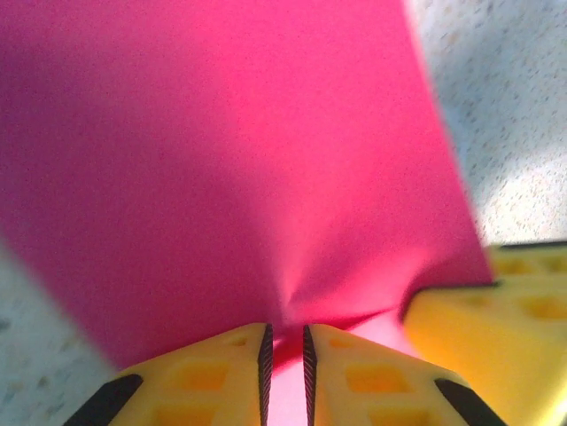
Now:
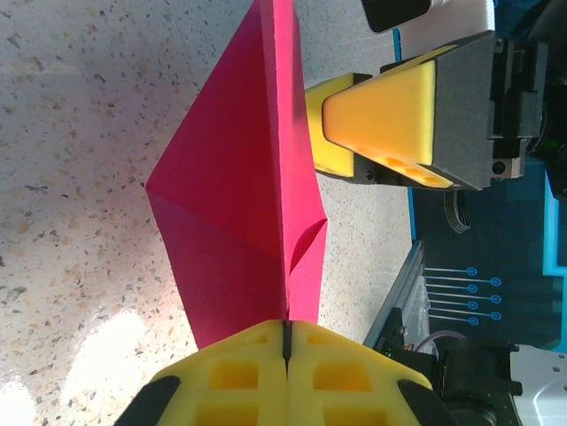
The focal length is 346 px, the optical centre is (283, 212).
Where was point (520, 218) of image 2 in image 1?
out of view
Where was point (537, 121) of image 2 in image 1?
out of view
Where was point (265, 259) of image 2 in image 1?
moved
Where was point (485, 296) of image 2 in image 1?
out of view
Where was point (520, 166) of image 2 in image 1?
out of view
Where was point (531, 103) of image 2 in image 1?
out of view
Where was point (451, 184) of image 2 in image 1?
moved
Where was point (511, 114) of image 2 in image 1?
out of view
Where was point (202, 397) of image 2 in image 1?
on the gripper
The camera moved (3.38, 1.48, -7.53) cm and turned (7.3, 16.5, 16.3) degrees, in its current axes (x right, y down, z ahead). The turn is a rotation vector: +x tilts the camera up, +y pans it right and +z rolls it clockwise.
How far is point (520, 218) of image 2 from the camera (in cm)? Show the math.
Same point in image 1: out of view, so can't triangulate
Estimated depth ≈ 58.9 cm
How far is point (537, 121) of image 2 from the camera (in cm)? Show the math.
Same point in image 1: out of view, so can't triangulate
Estimated depth ≈ 15.1 cm
